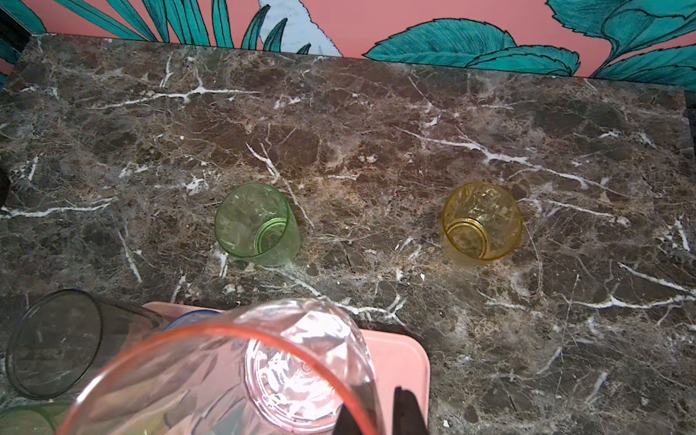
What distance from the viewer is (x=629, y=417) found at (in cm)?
32.1

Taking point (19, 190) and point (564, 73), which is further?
point (19, 190)

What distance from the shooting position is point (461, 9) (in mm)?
442

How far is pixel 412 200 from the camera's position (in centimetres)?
44.0

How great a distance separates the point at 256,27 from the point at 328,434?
57.1 cm

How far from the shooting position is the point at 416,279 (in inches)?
15.91

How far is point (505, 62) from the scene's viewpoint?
49.1 cm

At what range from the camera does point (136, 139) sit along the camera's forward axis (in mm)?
536

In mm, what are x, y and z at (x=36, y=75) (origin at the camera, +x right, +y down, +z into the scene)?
(-532, -230, 609)

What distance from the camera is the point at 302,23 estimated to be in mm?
520

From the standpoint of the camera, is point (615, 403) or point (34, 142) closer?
point (615, 403)

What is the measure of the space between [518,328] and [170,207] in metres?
0.496

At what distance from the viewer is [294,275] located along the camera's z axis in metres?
0.428

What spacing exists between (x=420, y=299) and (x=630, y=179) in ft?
1.087

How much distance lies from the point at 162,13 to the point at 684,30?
2.516ft

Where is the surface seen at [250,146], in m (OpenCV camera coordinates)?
(-0.145, -0.100, 0.504)

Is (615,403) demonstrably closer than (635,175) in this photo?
Yes

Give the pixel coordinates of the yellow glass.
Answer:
(481, 222)
